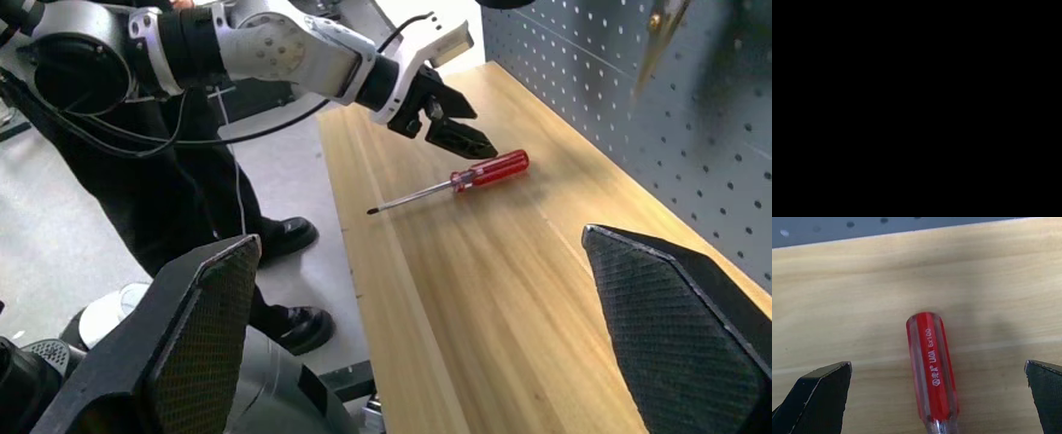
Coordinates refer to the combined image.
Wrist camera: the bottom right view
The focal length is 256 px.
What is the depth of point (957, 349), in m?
0.152
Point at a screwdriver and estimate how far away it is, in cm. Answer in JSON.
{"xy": [933, 385], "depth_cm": 13.1}
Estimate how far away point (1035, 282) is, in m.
0.165
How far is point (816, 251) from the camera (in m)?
0.186
